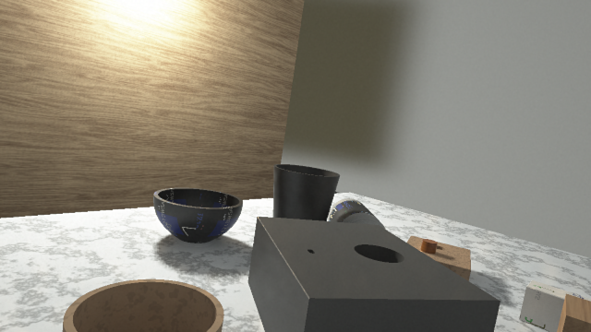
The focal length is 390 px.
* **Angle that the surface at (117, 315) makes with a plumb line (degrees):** 2
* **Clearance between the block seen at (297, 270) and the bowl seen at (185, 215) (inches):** 3.3
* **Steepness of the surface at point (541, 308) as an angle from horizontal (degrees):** 90
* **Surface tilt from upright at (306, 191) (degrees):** 7
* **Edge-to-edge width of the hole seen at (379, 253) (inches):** 1.6
